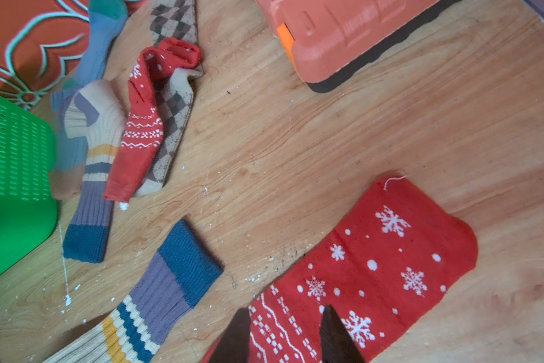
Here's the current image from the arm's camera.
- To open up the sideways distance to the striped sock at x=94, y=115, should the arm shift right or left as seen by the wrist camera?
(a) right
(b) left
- (a)
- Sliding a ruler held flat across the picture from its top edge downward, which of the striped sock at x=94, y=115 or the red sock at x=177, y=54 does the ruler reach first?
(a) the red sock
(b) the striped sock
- (a)
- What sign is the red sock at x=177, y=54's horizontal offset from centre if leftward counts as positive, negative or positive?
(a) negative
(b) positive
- (b)
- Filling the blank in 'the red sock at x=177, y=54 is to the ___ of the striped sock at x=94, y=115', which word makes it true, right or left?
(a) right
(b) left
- (a)
